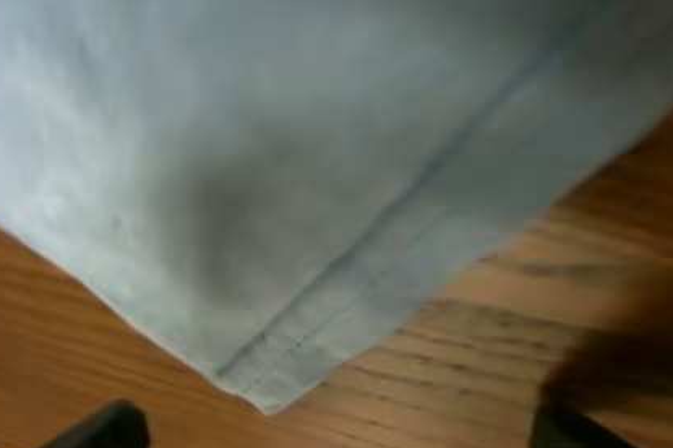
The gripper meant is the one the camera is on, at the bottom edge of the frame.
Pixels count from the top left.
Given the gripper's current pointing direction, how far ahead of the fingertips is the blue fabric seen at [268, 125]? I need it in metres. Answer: 0.006 metres
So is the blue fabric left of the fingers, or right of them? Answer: left
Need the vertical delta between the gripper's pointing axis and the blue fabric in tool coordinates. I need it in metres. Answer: up: 0.054 metres
